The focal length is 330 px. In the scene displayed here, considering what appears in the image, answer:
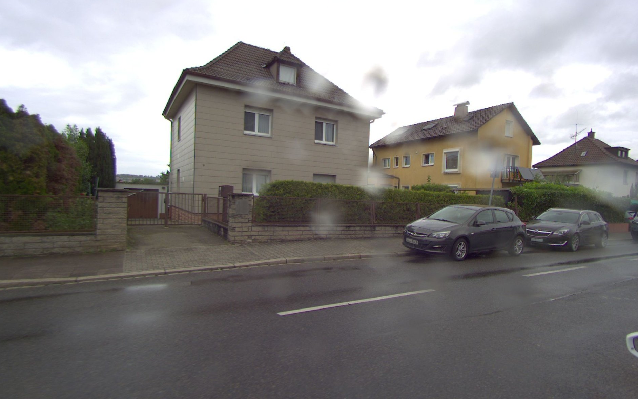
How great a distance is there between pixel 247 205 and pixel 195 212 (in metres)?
6.02

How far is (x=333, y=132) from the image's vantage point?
1852cm

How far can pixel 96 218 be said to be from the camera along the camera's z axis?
803 cm

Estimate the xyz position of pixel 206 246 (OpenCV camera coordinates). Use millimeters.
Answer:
(-3018, 1205, 8959)

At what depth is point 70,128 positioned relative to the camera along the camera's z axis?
26.4 meters

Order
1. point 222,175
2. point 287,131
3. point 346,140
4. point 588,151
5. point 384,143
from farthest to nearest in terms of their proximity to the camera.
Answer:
point 588,151
point 384,143
point 346,140
point 287,131
point 222,175

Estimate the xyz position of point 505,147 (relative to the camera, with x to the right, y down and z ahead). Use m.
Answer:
(15.70, -4.22, 28.10)

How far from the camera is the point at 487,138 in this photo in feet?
86.5

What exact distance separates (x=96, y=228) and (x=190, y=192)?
16.9ft

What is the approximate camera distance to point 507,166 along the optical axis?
2873 centimetres

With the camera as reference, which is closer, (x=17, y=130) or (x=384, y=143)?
(x=17, y=130)

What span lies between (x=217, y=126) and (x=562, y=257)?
13.9m

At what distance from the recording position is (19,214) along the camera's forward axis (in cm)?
743

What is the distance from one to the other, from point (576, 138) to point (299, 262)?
47.9 meters

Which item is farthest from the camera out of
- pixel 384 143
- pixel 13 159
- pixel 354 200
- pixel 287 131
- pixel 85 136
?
pixel 384 143

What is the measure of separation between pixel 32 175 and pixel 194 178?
23.4 ft

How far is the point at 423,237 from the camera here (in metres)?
9.33

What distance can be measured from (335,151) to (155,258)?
487 inches

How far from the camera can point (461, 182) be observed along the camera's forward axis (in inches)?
1048

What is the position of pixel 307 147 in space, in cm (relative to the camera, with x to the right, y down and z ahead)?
(-59, -261, 1748)

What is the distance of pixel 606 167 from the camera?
3726cm

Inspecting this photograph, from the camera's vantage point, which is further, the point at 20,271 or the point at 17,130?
the point at 17,130

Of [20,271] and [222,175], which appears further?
[222,175]
